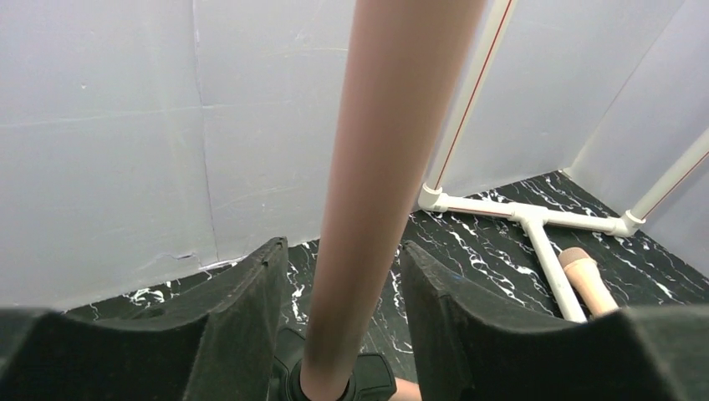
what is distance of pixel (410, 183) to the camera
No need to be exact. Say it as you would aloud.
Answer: Three inches
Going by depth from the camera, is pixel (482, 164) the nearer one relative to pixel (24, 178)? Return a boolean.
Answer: False
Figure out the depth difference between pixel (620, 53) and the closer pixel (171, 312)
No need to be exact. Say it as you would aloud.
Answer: Twenty-two inches
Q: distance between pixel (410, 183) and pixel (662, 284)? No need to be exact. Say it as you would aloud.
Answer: Twenty-nine inches
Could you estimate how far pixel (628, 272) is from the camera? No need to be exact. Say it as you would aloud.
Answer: Twenty-four inches
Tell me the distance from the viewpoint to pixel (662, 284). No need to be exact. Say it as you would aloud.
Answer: Twenty-three inches
